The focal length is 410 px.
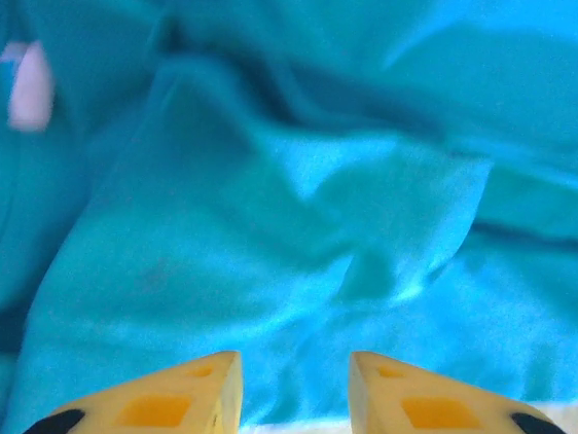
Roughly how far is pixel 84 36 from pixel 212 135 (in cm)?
5.3

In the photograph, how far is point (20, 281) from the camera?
0.14 metres

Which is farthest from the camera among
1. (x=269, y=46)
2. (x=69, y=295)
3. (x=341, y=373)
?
(x=341, y=373)

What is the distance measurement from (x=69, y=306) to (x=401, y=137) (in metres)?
0.13

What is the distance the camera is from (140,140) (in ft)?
0.47

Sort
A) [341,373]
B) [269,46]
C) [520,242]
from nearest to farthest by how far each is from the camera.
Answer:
[269,46]
[341,373]
[520,242]

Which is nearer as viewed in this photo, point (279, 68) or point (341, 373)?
point (279, 68)

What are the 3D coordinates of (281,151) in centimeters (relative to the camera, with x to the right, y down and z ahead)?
(-0.3, -2.3, 14.5)

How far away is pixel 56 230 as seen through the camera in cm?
14.6

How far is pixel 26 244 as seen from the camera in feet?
0.47

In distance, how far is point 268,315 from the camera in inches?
6.04

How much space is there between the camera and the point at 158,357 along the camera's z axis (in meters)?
0.14

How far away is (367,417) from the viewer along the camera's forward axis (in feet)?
0.25

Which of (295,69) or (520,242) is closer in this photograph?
(295,69)

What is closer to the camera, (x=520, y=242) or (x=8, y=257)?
(x=8, y=257)

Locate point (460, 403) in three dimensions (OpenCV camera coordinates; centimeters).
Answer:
(2.9, 3.2, 6.8)

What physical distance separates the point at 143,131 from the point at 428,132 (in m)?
0.12

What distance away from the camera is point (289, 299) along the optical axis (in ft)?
0.52

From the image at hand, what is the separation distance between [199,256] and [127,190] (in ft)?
0.11

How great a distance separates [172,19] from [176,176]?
0.06 metres

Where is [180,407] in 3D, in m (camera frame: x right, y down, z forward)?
(-0.019, 0.033, 0.070)

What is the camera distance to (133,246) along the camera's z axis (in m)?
0.14

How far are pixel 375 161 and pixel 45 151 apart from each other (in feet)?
0.39
